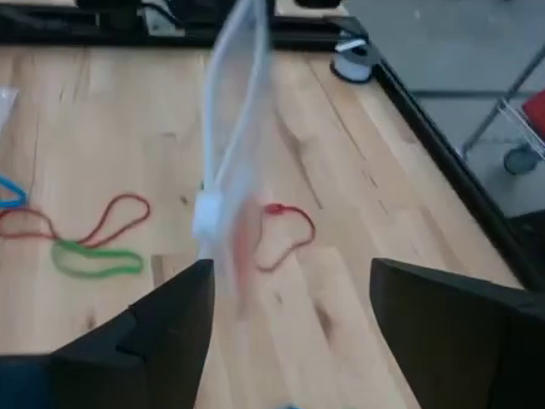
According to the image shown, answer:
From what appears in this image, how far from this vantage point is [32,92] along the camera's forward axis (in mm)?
431

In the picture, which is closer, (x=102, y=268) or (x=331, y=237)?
(x=102, y=268)

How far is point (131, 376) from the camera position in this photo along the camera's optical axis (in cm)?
5.0

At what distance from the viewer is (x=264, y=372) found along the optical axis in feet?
0.98

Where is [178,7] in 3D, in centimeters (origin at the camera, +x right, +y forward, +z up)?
(-5.9, 24.2, 12.3)

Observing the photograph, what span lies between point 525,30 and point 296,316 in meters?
3.41

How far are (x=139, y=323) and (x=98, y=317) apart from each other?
0.27m

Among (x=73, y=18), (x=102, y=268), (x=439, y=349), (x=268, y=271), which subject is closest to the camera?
(x=439, y=349)

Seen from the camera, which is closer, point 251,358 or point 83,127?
point 251,358

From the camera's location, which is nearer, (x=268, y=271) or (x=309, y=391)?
(x=309, y=391)

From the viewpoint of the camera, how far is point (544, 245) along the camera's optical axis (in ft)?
2.21

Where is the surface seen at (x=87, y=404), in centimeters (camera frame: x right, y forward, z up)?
(-1.9, 3.9, -2.1)

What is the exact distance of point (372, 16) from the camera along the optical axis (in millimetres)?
2546

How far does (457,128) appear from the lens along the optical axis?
1.90 m

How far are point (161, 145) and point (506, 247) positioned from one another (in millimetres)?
388

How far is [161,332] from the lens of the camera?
63mm

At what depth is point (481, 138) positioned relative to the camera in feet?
4.84

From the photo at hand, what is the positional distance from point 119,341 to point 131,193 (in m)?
0.34

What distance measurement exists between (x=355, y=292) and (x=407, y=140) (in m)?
0.25

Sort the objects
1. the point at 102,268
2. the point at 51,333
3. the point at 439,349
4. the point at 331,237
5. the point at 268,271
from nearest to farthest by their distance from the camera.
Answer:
the point at 439,349, the point at 51,333, the point at 102,268, the point at 268,271, the point at 331,237

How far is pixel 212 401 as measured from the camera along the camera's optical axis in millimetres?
278

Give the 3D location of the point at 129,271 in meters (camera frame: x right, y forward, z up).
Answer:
(-0.121, 0.324, -0.057)

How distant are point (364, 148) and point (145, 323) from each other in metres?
0.46
